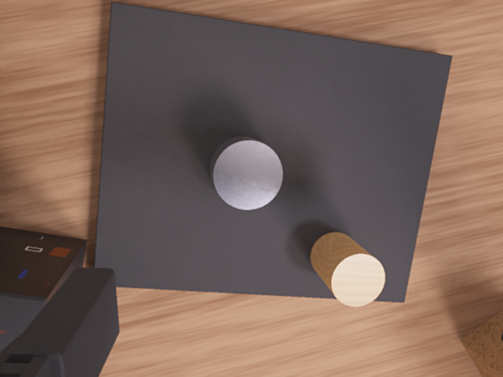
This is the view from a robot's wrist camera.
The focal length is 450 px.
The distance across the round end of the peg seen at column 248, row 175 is 2.8 centimeters.
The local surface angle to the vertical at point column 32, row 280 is 0 deg.
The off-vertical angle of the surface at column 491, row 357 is 0 deg.
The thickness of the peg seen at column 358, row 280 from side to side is 2.3 centimeters.
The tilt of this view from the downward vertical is 14 deg.
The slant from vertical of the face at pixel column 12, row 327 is 90 deg.
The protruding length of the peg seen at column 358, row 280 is 3.1 centimeters.
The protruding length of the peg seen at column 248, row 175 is 2.0 centimeters.
